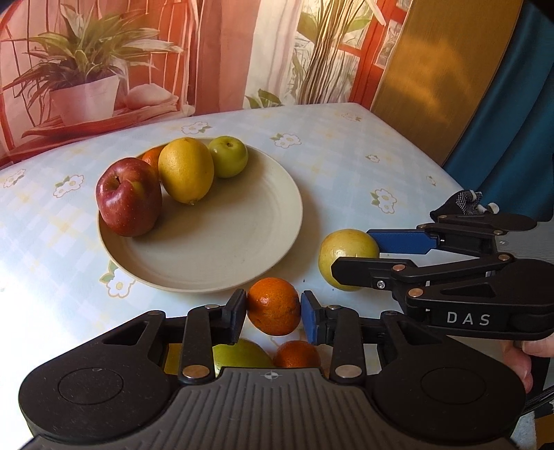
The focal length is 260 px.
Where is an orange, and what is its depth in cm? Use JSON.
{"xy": [272, 300], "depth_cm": 14.7}
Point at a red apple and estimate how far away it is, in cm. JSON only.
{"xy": [127, 189], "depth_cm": 18.0}
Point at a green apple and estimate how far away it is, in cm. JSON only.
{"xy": [229, 153], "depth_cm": 25.7}
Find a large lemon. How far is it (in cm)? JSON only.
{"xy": [185, 164], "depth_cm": 22.0}
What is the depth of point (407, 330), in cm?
8.3
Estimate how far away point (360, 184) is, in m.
0.329
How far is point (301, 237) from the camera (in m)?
0.258
